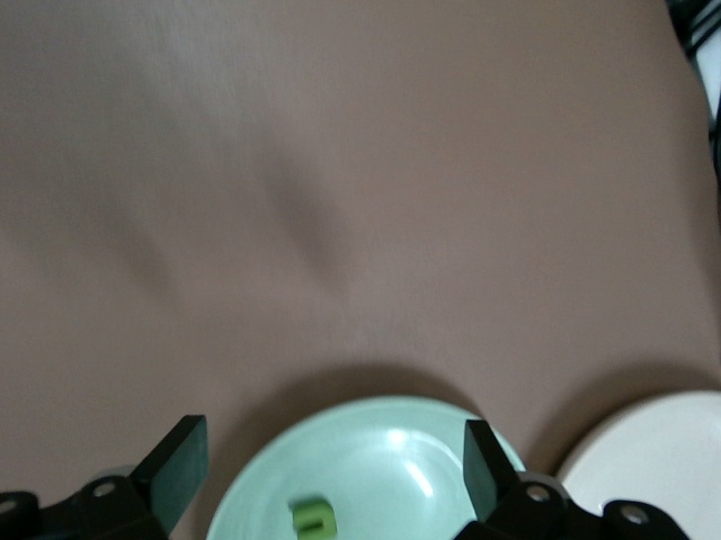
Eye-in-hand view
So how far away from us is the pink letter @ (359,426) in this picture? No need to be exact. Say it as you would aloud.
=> Pink letter not visible.
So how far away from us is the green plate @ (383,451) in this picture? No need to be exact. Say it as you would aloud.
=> Twenty-seven centimetres.
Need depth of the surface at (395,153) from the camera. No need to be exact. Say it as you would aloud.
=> Twenty-four centimetres.
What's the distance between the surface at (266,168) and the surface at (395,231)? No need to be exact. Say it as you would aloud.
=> Eight centimetres.
